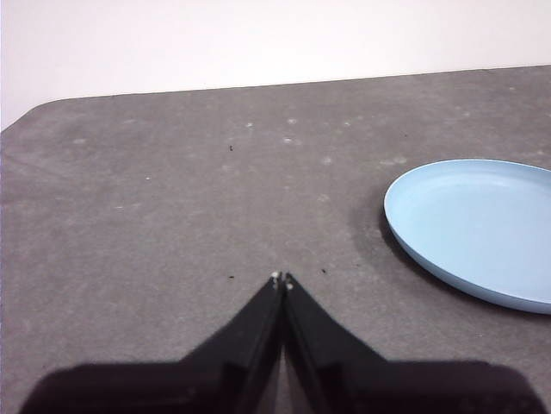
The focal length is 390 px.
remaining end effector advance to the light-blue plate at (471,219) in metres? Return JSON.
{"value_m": 0.210}
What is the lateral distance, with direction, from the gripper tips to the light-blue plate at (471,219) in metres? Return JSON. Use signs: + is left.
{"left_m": -0.169}
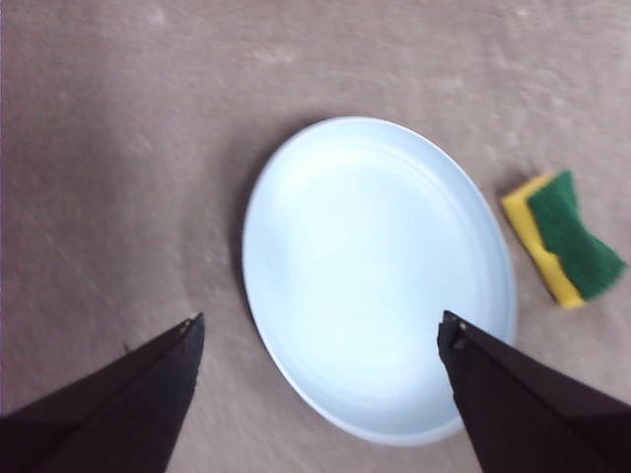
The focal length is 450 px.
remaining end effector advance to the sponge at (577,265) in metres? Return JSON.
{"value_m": 0.205}
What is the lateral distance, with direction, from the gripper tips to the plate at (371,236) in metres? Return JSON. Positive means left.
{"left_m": -0.033}
